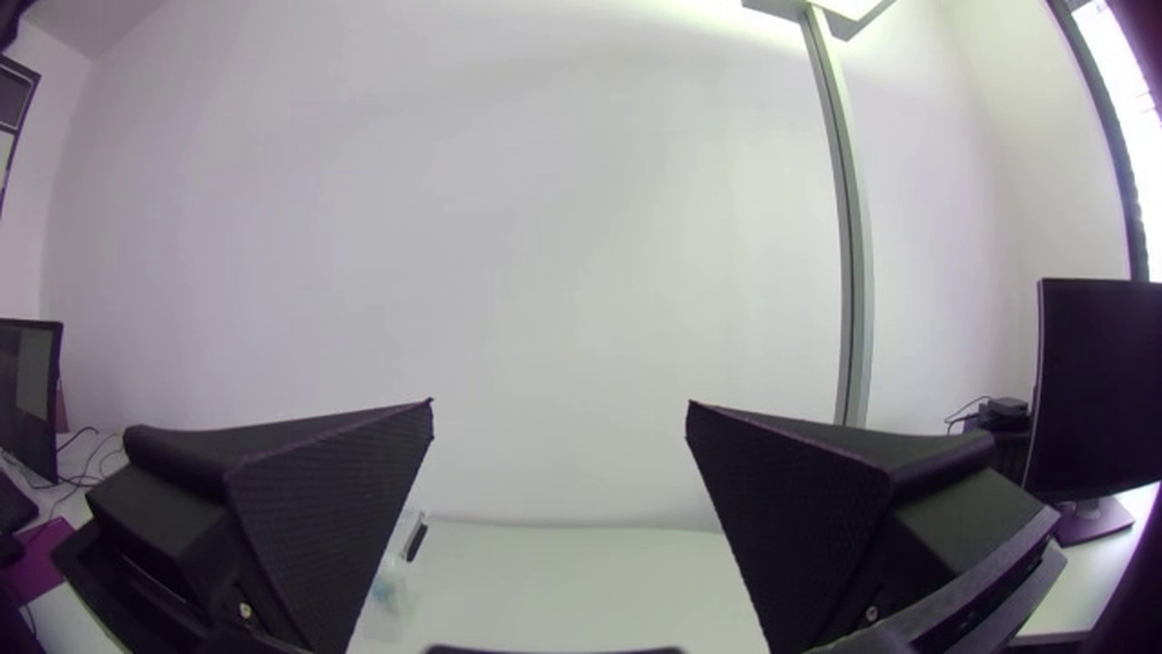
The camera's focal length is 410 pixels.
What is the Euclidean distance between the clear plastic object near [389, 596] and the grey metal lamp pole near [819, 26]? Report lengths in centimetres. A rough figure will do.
That's roughly 133 cm.

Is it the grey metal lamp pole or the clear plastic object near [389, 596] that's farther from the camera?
The grey metal lamp pole is deeper.

